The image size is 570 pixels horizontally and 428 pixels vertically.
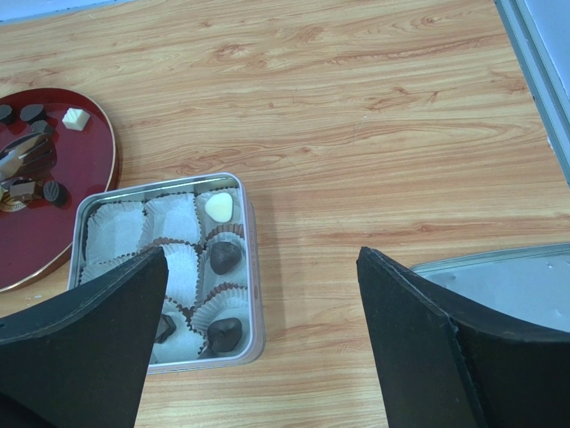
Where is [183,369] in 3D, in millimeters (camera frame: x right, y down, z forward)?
(-93, 142, 345)

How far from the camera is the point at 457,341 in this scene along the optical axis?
0.074m

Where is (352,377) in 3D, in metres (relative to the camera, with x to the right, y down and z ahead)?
(0.061, 0.149, 0.352)

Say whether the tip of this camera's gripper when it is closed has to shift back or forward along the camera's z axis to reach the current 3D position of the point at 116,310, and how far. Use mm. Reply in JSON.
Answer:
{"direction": "back", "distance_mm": 52}

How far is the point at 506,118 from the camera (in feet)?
1.454

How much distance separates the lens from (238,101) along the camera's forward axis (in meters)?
0.501

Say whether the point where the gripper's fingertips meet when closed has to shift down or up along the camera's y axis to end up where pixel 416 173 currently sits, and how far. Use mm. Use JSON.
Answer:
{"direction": "up", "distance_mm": 61}

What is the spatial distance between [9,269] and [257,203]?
308mm

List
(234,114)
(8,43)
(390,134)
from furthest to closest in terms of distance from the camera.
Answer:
(8,43), (234,114), (390,134)

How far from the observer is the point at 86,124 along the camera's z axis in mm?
513

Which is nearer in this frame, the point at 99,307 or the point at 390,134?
the point at 99,307

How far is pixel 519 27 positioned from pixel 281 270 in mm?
459

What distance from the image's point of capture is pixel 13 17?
646 millimetres

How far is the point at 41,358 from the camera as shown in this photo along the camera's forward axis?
2.54 inches

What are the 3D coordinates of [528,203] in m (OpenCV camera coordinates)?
(0.246, -0.011, 0.401)

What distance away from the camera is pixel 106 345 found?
0.092 m

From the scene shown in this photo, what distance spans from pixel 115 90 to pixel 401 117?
0.397 meters

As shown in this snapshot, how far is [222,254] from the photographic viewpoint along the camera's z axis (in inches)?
15.26

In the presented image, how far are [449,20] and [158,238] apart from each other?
1.518 ft

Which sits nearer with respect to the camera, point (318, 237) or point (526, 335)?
point (526, 335)

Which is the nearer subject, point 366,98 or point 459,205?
point 459,205

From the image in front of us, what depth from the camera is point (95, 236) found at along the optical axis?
0.406m

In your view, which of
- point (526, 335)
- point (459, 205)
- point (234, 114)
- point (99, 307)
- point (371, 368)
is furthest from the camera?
point (234, 114)

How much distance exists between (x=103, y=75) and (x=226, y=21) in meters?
0.202

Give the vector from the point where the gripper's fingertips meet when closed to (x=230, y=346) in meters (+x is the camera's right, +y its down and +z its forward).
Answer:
(-0.041, 0.106, 0.202)

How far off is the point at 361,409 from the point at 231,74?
1.419ft

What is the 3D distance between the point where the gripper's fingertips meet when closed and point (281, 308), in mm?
248
